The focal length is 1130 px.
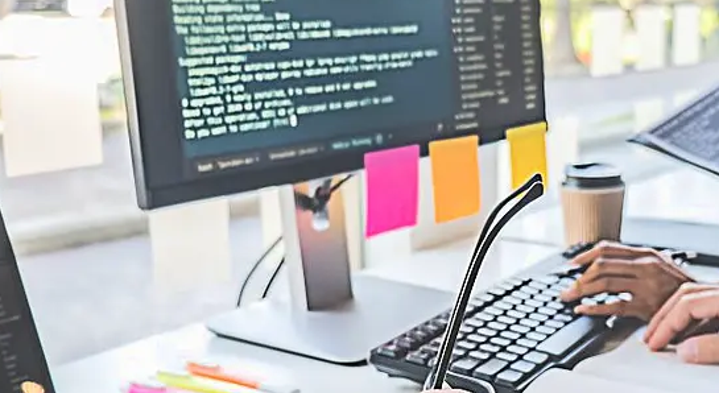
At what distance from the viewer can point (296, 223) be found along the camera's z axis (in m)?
1.13

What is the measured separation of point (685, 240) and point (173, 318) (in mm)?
629

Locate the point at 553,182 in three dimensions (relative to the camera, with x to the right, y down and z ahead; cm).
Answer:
(31, -2, 178)

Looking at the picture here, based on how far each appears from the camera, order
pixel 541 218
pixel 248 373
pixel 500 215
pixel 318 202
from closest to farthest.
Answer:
pixel 500 215, pixel 248 373, pixel 318 202, pixel 541 218

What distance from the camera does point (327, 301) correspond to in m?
1.15

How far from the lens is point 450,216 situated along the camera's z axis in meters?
1.19

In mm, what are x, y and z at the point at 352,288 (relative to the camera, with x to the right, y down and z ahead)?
(-6, 98, 1209)

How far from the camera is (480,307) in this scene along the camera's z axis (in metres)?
1.04

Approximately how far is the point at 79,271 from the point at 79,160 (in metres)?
0.16

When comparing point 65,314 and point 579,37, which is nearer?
point 65,314

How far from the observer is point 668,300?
103cm

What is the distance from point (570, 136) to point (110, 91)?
90 centimetres

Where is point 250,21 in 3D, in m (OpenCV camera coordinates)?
(-0.09, -0.15, 0.99)

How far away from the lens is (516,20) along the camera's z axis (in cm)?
125

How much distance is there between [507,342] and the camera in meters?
0.95

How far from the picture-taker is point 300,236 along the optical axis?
1134 mm

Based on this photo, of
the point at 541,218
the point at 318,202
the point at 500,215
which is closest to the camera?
the point at 500,215

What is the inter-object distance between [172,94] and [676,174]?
1.31 meters

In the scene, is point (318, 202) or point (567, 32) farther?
point (567, 32)

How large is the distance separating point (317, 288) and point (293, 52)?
25 centimetres

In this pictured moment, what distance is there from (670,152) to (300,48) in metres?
0.60

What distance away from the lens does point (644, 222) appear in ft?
4.86

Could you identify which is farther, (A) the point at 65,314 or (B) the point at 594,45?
(B) the point at 594,45
